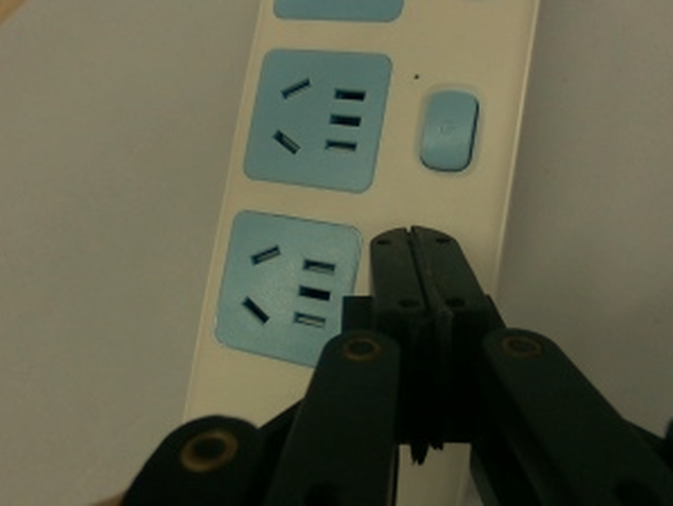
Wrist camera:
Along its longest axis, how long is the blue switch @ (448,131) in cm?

1.9 cm.

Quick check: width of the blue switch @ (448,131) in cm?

1.2 cm.

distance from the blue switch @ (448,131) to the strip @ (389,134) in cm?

1.4 cm.

